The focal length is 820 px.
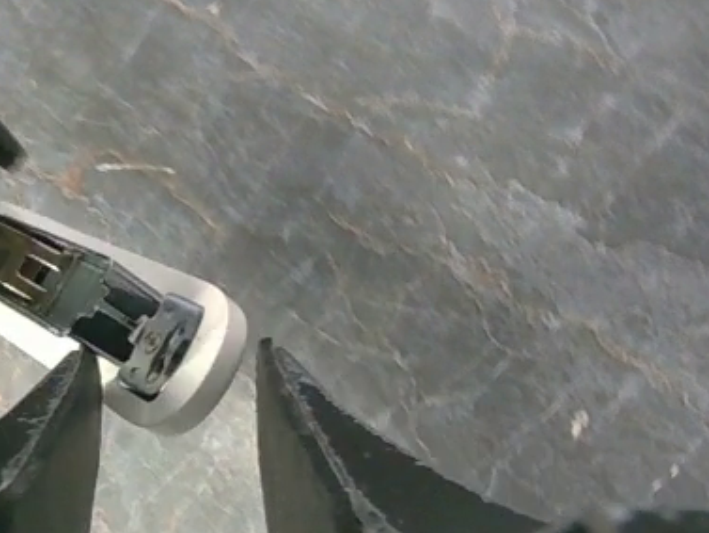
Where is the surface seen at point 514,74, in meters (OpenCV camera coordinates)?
(0.039, -0.049, 0.222)

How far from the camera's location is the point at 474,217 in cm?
21.8

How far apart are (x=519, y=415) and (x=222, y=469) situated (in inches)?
3.25

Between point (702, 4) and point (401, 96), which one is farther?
point (401, 96)

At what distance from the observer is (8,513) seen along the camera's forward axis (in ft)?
0.233

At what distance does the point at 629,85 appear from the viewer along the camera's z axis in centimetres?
21.1

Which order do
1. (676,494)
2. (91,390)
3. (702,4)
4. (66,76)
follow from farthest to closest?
(66,76) → (702,4) → (676,494) → (91,390)

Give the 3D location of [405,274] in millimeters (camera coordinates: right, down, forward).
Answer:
(12, 2, 221)

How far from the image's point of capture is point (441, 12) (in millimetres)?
234

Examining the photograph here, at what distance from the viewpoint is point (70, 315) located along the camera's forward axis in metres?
0.128

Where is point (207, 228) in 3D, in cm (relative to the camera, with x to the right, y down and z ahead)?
(-4.6, -1.2, 24.8)

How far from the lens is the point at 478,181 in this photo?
0.220m

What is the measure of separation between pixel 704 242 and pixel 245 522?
0.132m

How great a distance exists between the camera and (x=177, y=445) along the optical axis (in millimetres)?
235

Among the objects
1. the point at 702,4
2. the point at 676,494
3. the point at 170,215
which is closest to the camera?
the point at 676,494

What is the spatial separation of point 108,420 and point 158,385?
12.3 cm

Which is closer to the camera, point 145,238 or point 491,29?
point 491,29

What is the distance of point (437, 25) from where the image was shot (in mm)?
234

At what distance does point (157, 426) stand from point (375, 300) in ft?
0.316

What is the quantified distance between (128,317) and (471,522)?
7.7 centimetres

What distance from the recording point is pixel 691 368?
193 millimetres

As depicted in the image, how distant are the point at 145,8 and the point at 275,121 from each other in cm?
7.5
